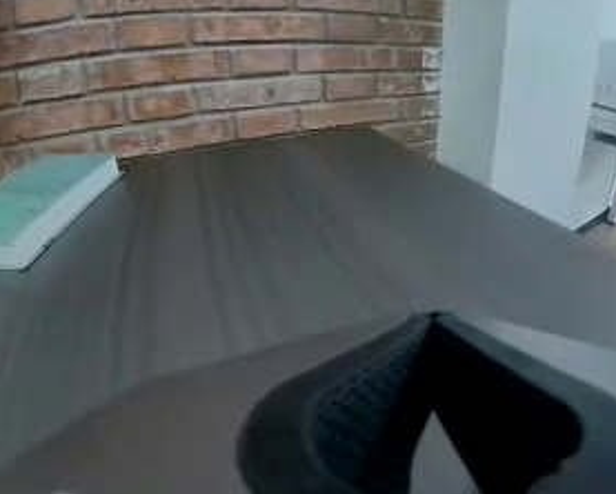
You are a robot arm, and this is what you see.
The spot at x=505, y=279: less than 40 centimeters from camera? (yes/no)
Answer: Yes
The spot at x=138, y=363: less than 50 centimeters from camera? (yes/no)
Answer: Yes
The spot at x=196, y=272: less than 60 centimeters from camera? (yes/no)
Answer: Yes
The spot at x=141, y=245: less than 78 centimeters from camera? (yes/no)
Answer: Yes
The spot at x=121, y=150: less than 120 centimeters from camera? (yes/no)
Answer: Yes
